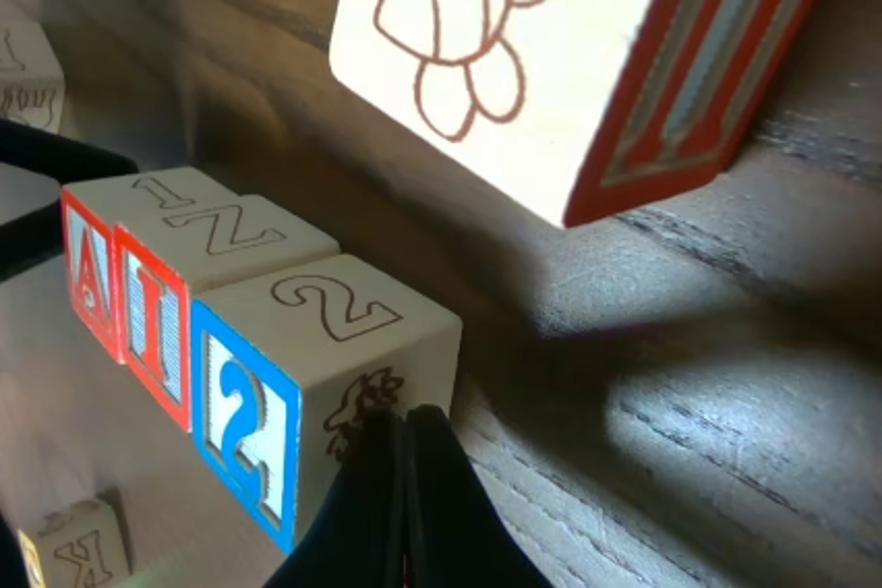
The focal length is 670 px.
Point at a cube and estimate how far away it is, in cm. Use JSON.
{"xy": [197, 249], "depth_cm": 11.2}
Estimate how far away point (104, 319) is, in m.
0.135
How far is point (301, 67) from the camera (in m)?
0.118
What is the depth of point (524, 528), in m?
0.097
